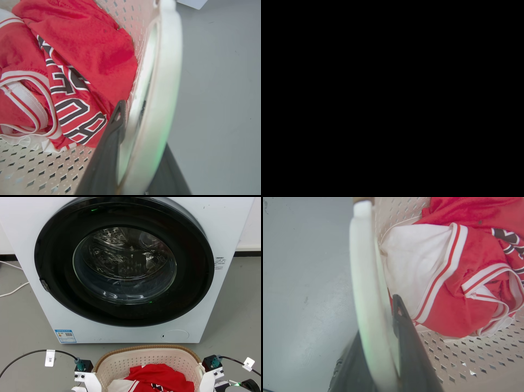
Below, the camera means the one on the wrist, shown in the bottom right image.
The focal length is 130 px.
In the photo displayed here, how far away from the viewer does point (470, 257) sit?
17.6cm

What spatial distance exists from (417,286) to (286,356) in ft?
1.372

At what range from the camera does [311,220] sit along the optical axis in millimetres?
348

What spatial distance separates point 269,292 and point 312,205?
0.869ft

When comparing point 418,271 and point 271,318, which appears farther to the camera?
point 271,318

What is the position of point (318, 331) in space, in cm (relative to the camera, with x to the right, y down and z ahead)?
(-20.8, 10.5, 36.8)

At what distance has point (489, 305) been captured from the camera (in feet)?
0.658

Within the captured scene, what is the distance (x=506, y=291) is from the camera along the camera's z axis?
0.205m

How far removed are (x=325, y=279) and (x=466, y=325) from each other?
34.8cm

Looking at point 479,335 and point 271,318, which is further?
point 271,318

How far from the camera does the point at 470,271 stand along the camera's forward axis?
17.9 cm

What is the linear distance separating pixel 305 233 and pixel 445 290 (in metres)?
0.388

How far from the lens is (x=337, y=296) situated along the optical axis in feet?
1.182

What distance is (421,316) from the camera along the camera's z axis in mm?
193

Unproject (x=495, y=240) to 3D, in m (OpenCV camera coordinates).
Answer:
(0.142, -0.075, 0.182)

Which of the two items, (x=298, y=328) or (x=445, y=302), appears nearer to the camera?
(x=445, y=302)

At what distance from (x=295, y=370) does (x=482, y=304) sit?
19.15 inches

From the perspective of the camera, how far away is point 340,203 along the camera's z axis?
13.94 inches

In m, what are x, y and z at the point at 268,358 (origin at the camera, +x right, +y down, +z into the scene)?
(-0.345, 0.180, 0.352)

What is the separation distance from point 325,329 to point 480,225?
0.413 metres

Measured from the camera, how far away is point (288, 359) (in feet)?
1.188
